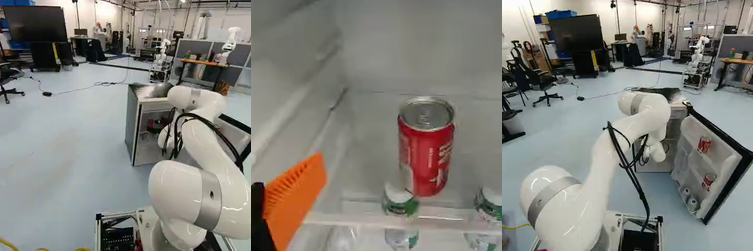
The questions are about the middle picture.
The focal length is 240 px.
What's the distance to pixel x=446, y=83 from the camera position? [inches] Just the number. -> 16.5
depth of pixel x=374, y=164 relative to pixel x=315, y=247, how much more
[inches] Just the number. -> 5.3
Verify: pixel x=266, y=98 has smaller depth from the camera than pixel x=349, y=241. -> yep
